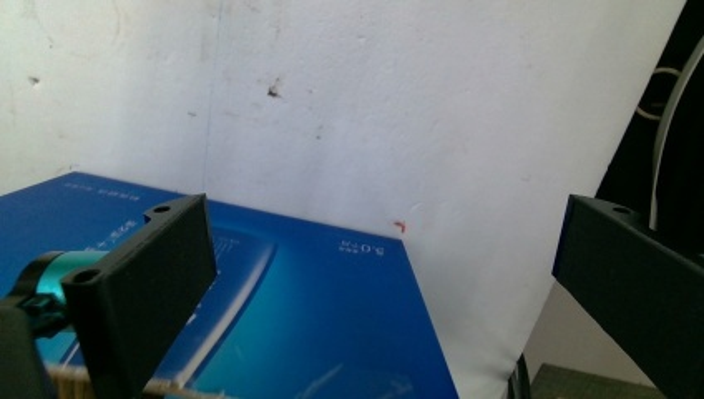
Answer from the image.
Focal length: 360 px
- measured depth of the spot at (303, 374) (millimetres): 136
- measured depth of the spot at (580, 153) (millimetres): 271
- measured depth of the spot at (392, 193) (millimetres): 273
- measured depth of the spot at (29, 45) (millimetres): 228
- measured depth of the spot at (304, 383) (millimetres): 133
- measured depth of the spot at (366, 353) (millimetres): 155
